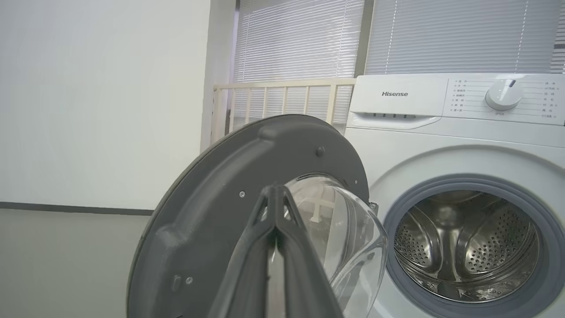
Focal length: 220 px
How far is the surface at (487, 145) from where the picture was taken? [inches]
16.1 inches.
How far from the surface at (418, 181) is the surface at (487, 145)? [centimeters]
14.2 centimeters.
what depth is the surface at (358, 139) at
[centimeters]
53.9 centimeters.
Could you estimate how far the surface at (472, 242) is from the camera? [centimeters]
72.0 centimeters.
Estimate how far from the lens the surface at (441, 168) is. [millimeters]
465 millimeters.
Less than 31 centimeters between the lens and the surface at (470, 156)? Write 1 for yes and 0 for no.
0
